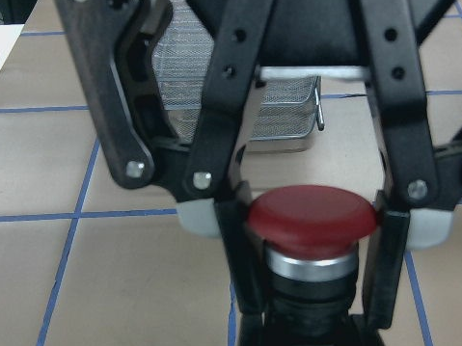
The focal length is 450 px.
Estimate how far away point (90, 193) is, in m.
0.694
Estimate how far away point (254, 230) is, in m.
0.132
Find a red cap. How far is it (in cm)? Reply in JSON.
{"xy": [312, 223], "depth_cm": 12.3}
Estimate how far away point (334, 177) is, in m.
0.700
